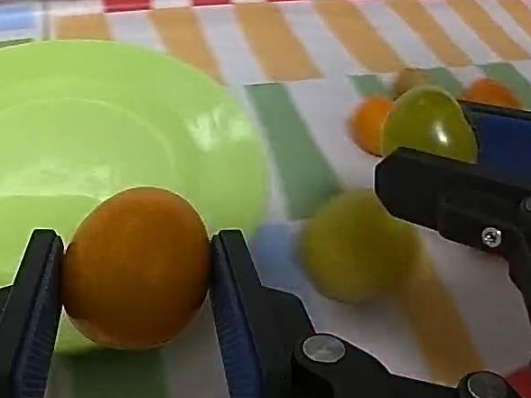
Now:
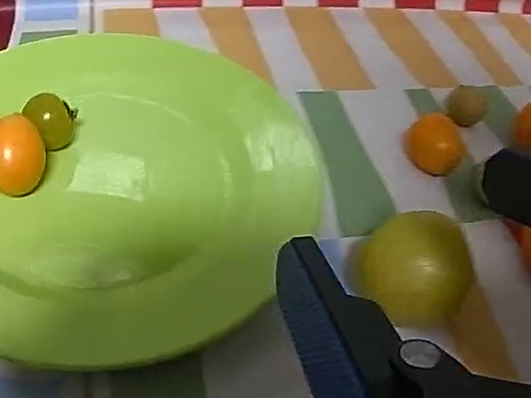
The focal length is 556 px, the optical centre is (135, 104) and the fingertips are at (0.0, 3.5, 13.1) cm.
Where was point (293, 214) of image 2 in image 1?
[237, 203]
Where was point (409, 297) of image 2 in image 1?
[352, 274]
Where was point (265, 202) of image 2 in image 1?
[212, 193]
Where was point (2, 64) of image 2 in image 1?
out of view
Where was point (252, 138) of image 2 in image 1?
[199, 133]
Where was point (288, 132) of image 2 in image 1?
[235, 124]
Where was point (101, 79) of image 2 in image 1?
[55, 84]
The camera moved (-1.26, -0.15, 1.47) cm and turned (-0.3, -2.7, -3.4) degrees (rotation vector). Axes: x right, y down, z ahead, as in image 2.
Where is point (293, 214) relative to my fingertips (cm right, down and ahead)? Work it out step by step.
Match in image 1: (237, 203)
Lens distortion: too large to triangulate
Estimated depth ≈ 24.1 cm
Right of the camera ≈ 7.1 cm
Down from the camera ≈ 5.0 cm
Offset = (right, down, depth) − fingertips = (7.1, 5.0, 24.1) − (0.0, 3.5, 13.1) = (7.1, 1.5, 11.0) cm
Would the fingertips close on that exact spot? no
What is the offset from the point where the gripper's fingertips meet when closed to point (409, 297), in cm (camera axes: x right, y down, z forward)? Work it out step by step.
Match in image 1: (352, 274)
Lens distortion: too large to triangulate
Estimated depth ≈ 18.7 cm
Right of the camera ≈ 10.6 cm
Down from the camera ≈ 7.5 cm
Offset = (right, down, depth) − fingertips = (10.6, 7.5, 18.7) − (0.0, 3.5, 13.1) = (10.6, 4.0, 5.6) cm
Would the fingertips close on that exact spot? no
